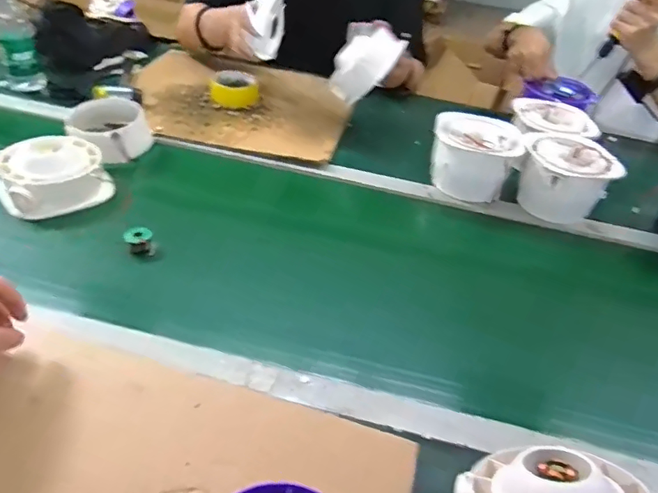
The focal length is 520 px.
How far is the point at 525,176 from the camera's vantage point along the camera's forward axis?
2.738ft

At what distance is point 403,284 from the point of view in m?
0.92

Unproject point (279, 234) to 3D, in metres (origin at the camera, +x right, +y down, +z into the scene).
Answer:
(-0.090, -0.022, 0.955)

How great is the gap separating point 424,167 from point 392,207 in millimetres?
95

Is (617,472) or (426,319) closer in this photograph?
(617,472)

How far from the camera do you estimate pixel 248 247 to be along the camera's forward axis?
947 millimetres

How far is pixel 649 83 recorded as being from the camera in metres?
1.00

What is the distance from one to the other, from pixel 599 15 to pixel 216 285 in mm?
1039

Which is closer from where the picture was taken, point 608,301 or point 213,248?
point 608,301

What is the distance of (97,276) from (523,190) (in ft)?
2.23

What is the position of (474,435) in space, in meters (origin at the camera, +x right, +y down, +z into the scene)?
(0.142, 0.185, 0.505)

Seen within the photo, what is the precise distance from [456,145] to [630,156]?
0.55 meters

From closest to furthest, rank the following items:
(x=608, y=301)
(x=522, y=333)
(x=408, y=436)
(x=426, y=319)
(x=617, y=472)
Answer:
(x=617, y=472)
(x=408, y=436)
(x=608, y=301)
(x=522, y=333)
(x=426, y=319)

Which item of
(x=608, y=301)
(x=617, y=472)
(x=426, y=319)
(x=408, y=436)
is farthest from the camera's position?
(x=426, y=319)

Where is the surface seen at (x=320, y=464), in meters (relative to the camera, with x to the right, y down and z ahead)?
(-0.008, 0.196, 0.467)

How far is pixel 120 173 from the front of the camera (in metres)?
0.84

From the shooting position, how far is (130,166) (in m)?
0.84

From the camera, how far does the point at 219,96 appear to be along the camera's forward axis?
1034 millimetres

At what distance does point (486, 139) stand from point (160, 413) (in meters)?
0.62

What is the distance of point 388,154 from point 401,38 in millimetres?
211

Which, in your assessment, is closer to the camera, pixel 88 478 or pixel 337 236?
pixel 88 478

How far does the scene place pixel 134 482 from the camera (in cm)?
43.1

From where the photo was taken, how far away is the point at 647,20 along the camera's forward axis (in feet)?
2.96
